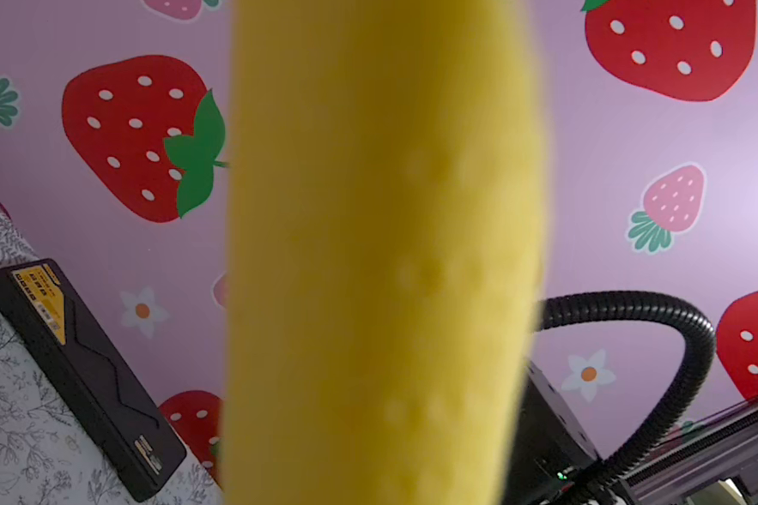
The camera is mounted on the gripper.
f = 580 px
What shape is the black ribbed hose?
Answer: It is a long tube bent into a curve.
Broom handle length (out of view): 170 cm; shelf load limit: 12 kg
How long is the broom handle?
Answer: 170 cm
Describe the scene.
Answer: A blurry yellow object fills the middle of the view, very near the camera. Behind it is a pinkish-purple surface printed with strawberries and white flowers. A long dark case with a yellow label lies on a floral-patterned surface at the left, and a black ribbed hose curves out at the right.
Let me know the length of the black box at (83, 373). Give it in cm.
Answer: Somewhere around 24.5cm.
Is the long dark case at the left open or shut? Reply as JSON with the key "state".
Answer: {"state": "shut"}
